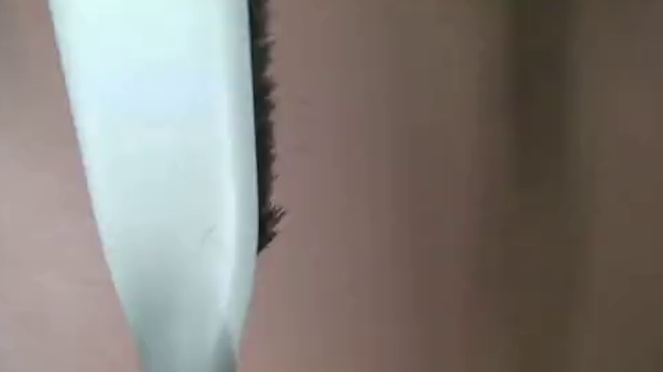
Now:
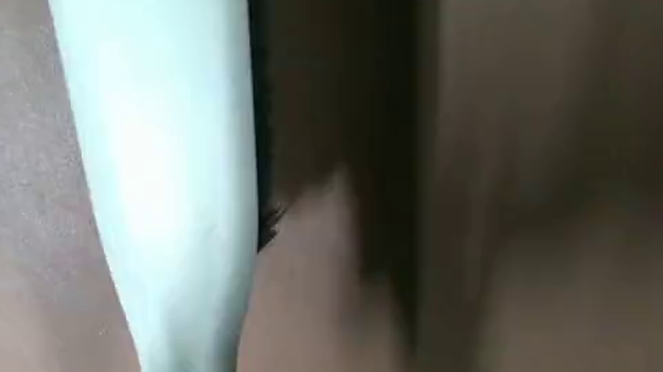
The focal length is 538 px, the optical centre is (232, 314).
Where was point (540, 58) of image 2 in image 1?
[479, 261]
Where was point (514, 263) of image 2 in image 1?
[488, 335]
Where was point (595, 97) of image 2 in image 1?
[503, 270]
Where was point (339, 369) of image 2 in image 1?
out of view
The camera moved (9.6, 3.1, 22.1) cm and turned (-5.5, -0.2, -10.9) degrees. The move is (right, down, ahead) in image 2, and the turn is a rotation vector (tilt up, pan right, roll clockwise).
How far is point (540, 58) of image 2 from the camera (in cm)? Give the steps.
Same point in image 1: (479, 261)
Lens distortion: small
Corrected for the turn = (479, 261) rotated by (5.5, 0.2, 10.9) degrees = (494, 257)
Disparity in y = 257 - 58 = 199 px
Pixels from centre = 257 - 314 = -57 px
Depth = (focal length × move down - pixels from centre × move ahead) / disparity = (538 × 3.1 - (-57) × 22.1) / 199 = (1667.8 - (-1259.7)) / 199 = 2927.5 / 199 = 14.7 cm
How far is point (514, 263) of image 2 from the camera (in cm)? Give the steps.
Same point in image 1: (488, 335)
Lens distortion: small
Corrected for the turn = (488, 335) rotated by (5.5, 0.2, 10.9) degrees = (486, 332)
Disparity in y = 332 - 263 = 69 px
Pixels from centre = 332 - 314 = 18 px
Depth = (focal length × move down - pixels from centre × move ahead) / disparity = (538 × 3.1 - 18 × 22.1) / 69 = (1667.8 - 397.8) / 69 = 1270 / 69 = 18.4 cm
